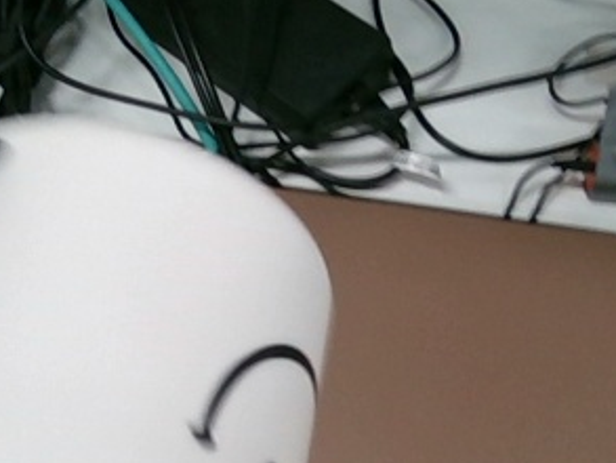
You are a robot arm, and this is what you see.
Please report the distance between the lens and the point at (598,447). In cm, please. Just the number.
42
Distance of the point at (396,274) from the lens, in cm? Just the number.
47
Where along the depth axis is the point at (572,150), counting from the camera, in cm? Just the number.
53
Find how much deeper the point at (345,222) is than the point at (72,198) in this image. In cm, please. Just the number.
37
